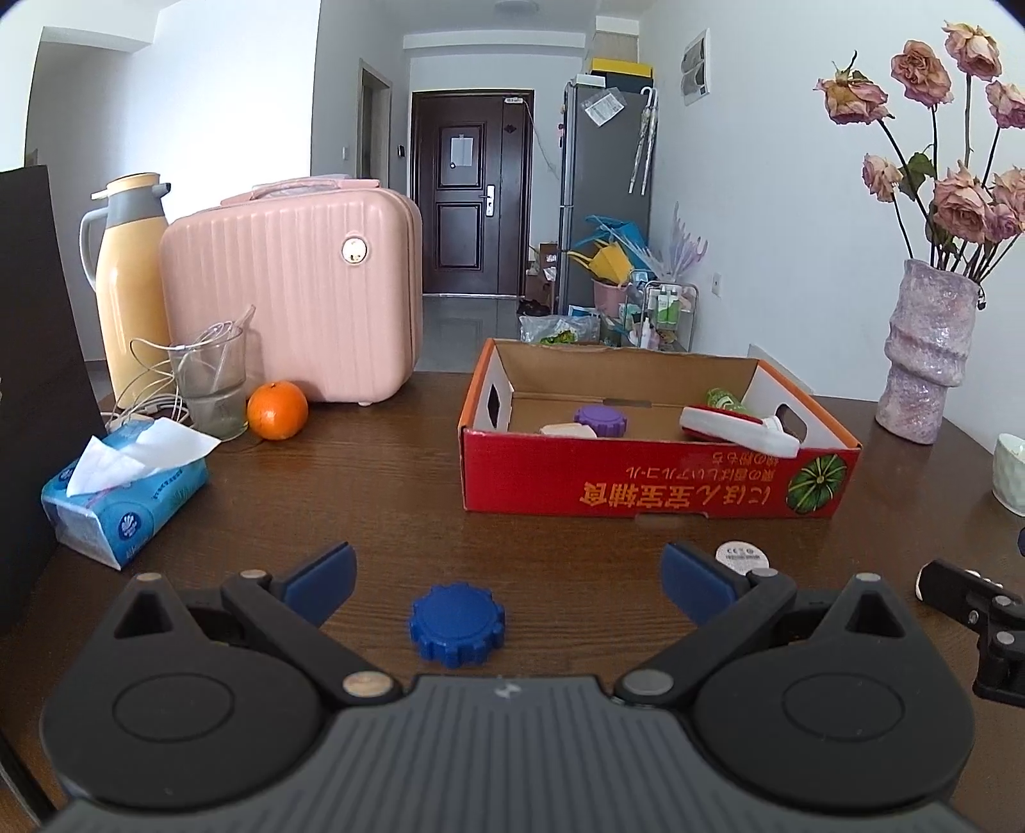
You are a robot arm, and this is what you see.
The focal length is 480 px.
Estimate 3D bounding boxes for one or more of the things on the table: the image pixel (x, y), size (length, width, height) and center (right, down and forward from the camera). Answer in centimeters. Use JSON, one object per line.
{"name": "blue plastic gear", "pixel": [455, 625], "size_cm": [5.0, 4.5, 1.7], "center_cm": [-3.1, 11.7, 24.5]}

